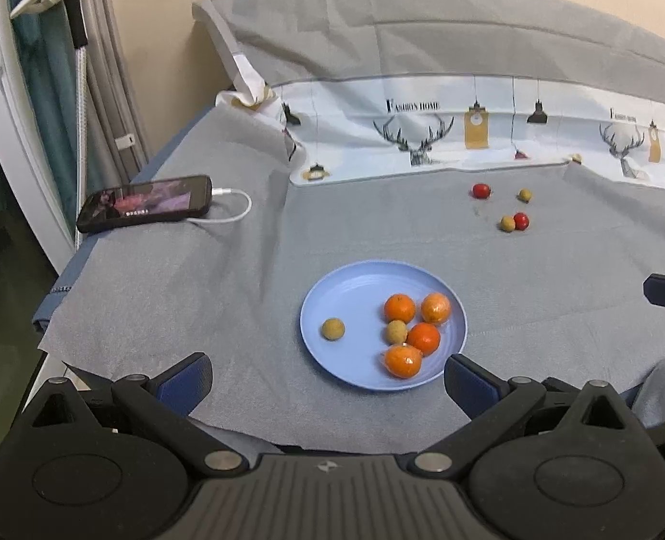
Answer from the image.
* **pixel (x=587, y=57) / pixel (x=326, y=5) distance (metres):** 0.652
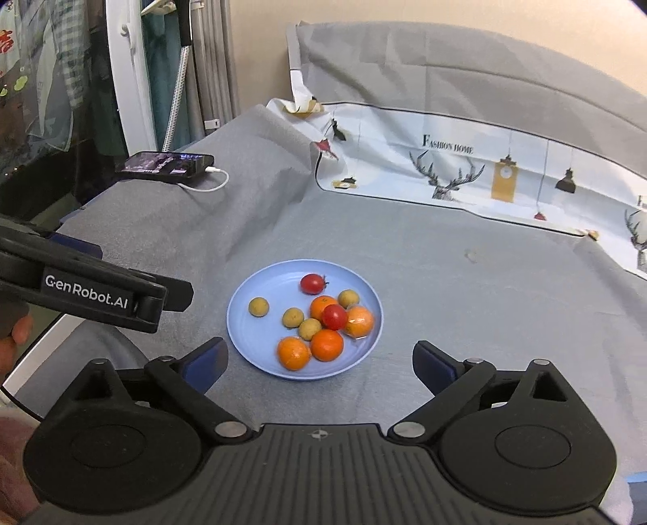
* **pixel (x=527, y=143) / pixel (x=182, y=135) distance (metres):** 0.988
